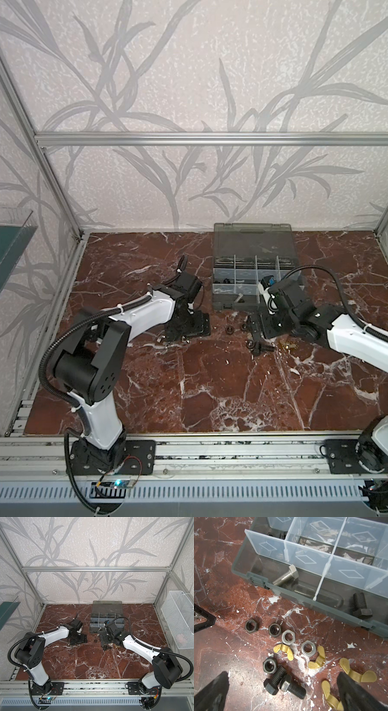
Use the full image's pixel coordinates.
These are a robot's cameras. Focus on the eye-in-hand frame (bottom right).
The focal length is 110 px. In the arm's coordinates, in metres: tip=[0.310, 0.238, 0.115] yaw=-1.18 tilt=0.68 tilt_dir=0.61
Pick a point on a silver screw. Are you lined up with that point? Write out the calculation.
Silver screw: pixel (285, 575)
Spot straight below the gripper: (289, 658)
Error right in the image ≈ -0.004 m
Error up in the image ≈ 0.137 m
Image right, in the arm's axes = (cos(yaw), sin(yaw)) = (cos(-1.18), sin(-1.18)) = (0.381, -0.925)
Image up, in the arm's axes = (-sin(yaw), cos(yaw)) = (0.925, 0.381)
Move = error right × image right + error up × image up = -0.004 × (0.381, -0.925) + 0.137 × (0.925, 0.381) = (0.125, 0.056) m
New position = tip + move = (0.310, 0.238) + (0.125, 0.056) = (0.435, 0.294) m
Distance to move = √(0.125² + 0.056²) = 0.137 m
Lined up (within 0.02 m)? 0.137 ≥ 0.02, so no
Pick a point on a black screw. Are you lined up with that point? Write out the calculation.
Black screw: pixel (361, 606)
Spot straight below the gripper: (289, 658)
Error right in the image ≈ 0.116 m
Error up in the image ≈ 0.077 m
Image right, in the arm's axes = (cos(yaw), sin(yaw)) = (cos(-1.18), sin(-1.18)) = (0.381, -0.925)
Image up, in the arm's axes = (-sin(yaw), cos(yaw)) = (0.925, 0.381)
Move = error right × image right + error up × image up = 0.116 × (0.381, -0.925) + 0.077 × (0.925, 0.381) = (0.115, -0.078) m
New position = tip + move = (0.310, 0.238) + (0.115, -0.078) = (0.425, 0.160) m
Distance to move = √(0.115² + (-0.078)²) = 0.139 m
Lined up (within 0.02 m)? 0.139 ≥ 0.02, so no
